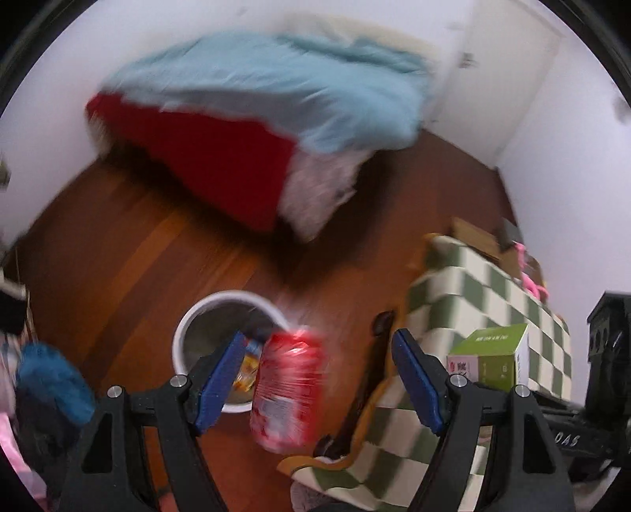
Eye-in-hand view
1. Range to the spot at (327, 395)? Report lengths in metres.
0.67 metres, roughly.
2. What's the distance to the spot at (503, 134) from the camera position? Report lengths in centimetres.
Estimated at 165 centimetres.
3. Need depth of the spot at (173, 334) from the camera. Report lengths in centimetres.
67 centimetres or so.
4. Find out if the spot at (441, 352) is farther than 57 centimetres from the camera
no
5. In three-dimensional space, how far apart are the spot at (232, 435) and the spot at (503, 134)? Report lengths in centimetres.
Best guess: 306 centimetres.
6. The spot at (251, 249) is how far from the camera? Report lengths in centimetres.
The camera is 89 centimetres from the spot at (251, 249).
